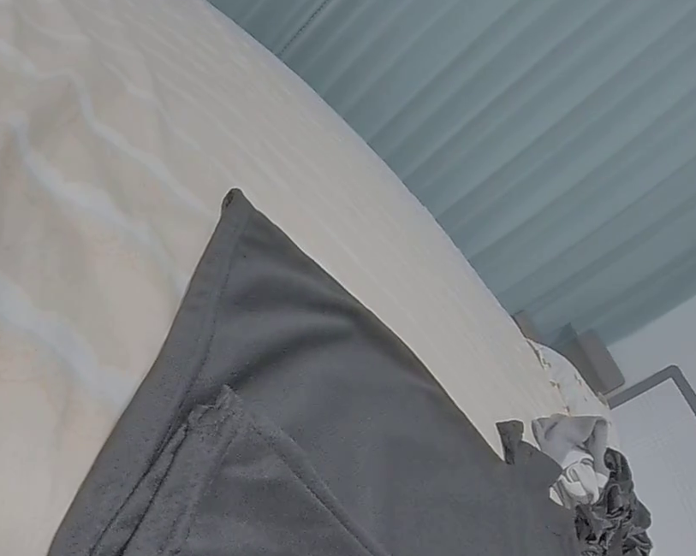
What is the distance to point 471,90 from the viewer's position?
1.592 metres

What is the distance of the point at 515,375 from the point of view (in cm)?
92.8

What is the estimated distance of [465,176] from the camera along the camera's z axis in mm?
1714

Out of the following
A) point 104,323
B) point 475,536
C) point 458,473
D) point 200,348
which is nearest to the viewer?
point 104,323

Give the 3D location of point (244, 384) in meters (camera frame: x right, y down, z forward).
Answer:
(-0.041, 0.043, 0.178)

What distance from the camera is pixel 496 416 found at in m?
0.561

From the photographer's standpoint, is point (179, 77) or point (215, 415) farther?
point (179, 77)

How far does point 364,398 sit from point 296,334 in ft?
0.203

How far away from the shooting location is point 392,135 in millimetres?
1650

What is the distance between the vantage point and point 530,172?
1.707m

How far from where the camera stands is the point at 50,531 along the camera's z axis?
0.080m

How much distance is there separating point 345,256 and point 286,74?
796mm

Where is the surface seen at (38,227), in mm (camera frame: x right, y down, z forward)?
(-113, -26, 146)

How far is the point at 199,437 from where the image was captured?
0.433ft

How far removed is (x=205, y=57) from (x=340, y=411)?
526 mm

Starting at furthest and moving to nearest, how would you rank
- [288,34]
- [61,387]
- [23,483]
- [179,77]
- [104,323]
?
1. [288,34]
2. [179,77]
3. [104,323]
4. [61,387]
5. [23,483]

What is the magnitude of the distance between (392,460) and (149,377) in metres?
0.161

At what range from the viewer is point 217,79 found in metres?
0.523

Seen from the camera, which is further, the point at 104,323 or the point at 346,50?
the point at 346,50

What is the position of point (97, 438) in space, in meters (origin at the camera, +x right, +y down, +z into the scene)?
(-0.072, 0.045, 0.110)

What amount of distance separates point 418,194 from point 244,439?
1.652 metres

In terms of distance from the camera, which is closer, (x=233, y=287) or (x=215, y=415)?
(x=215, y=415)

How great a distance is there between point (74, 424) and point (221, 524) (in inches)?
2.18
